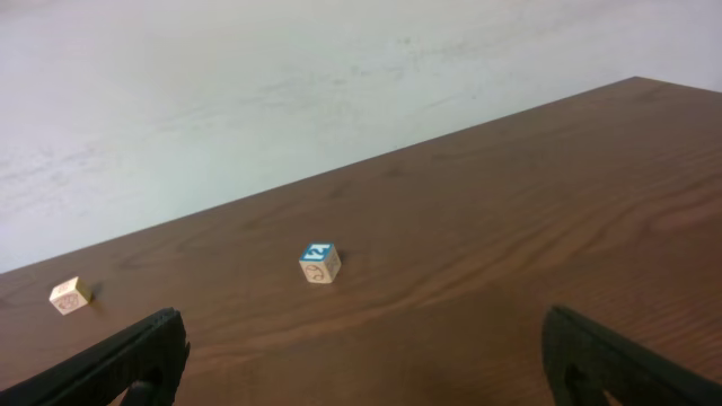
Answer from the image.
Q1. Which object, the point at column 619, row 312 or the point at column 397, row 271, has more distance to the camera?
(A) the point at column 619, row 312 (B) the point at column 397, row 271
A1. B

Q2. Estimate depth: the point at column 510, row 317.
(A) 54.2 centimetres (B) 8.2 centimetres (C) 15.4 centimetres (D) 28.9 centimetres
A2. D

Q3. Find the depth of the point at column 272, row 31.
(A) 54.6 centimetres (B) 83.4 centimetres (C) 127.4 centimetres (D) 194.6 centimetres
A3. A

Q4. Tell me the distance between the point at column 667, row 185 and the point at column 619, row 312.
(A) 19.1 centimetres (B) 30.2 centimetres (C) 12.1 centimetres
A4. A

